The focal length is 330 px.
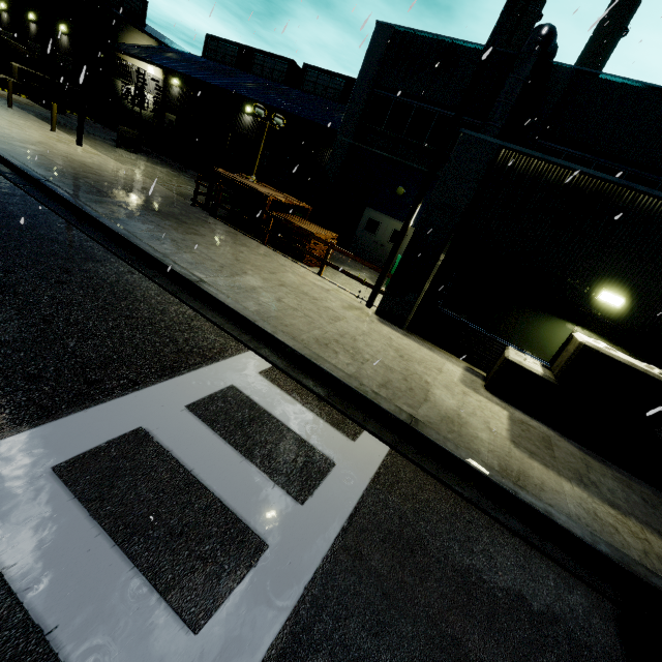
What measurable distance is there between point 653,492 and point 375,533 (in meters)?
6.47

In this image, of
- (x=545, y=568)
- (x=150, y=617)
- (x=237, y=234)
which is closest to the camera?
(x=150, y=617)

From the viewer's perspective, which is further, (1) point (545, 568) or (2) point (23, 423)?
(1) point (545, 568)

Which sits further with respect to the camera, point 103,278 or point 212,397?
point 103,278

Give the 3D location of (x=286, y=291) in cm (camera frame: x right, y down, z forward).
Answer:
(-115, -102, 849)

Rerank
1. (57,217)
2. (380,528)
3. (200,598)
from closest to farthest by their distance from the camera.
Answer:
(200,598) < (380,528) < (57,217)

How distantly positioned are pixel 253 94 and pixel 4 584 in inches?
1031

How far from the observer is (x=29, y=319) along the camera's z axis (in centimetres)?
443

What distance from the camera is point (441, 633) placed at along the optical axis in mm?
2945

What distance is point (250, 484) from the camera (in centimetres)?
352

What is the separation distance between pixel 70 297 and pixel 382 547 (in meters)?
5.68

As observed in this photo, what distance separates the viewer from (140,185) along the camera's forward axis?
1266 cm

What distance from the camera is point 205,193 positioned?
1334 cm

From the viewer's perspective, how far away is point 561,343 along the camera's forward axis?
8.03 metres

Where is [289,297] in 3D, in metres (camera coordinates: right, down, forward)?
(-1.04, -0.83, 8.18)

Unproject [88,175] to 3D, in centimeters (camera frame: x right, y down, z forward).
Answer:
(-812, -521, 1108)

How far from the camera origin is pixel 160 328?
541 centimetres

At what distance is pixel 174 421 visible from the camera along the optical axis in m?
3.87

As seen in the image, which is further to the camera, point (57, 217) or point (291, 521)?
point (57, 217)

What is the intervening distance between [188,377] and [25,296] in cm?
271

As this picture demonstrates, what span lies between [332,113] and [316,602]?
2513 centimetres

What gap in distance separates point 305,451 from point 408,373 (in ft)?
11.0

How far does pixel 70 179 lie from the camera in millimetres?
9875
